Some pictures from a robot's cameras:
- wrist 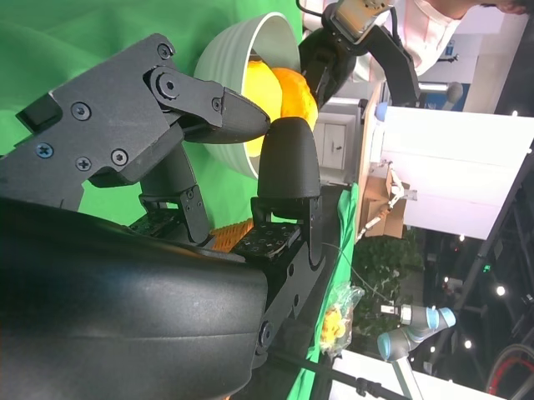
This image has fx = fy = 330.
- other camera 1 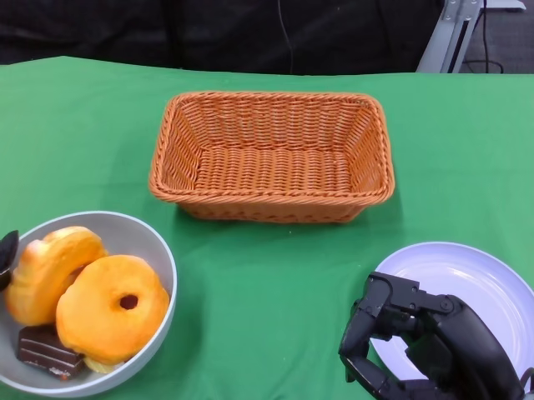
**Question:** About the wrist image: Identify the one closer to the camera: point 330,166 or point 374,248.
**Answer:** point 330,166

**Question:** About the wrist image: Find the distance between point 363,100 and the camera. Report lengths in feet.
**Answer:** about 6.5 ft

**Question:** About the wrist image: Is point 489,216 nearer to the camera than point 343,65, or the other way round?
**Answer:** point 343,65

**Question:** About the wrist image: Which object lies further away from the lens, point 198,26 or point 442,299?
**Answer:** point 442,299

